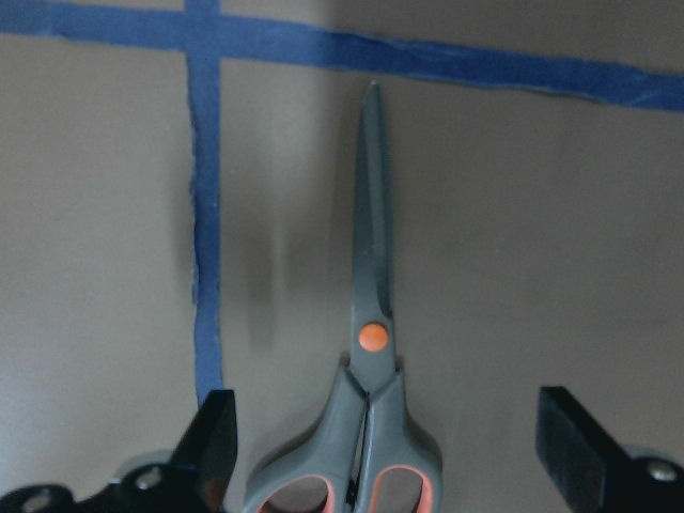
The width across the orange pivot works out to 1.0 cm.
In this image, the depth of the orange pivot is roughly 17.1 cm.
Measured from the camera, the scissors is 18.4 cm away.
